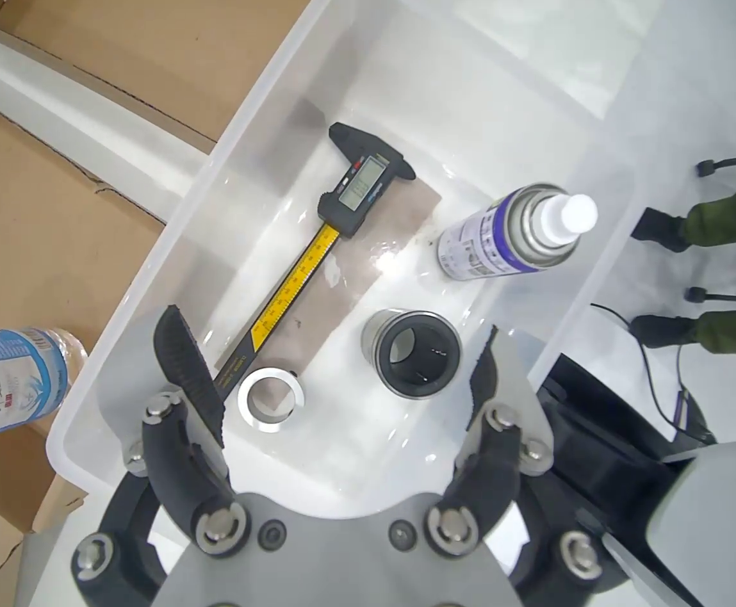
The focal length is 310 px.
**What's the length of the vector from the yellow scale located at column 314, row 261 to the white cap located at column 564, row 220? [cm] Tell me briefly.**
Estimated: 15.6 cm.

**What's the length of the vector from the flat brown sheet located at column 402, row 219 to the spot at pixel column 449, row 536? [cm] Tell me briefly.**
Estimated: 22.1 cm.

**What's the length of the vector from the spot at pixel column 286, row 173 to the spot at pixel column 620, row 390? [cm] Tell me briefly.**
Estimated: 80.7 cm.

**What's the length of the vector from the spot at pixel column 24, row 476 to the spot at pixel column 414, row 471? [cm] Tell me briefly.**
Estimated: 29.3 cm.

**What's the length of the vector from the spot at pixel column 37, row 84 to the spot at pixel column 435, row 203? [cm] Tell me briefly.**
Estimated: 34.6 cm.

